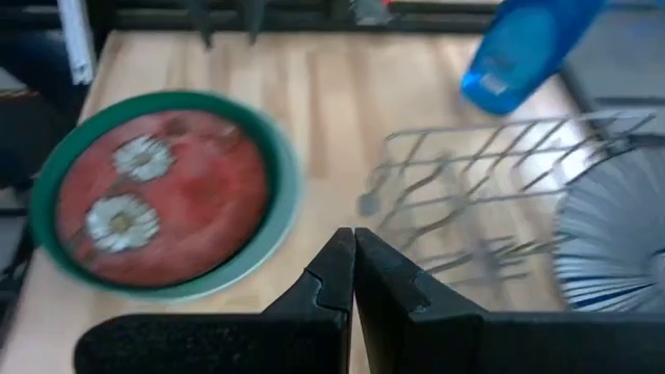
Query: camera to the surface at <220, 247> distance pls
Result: ~34 cm
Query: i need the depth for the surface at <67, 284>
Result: ~33 cm
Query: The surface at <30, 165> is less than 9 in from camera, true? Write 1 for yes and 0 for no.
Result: 0
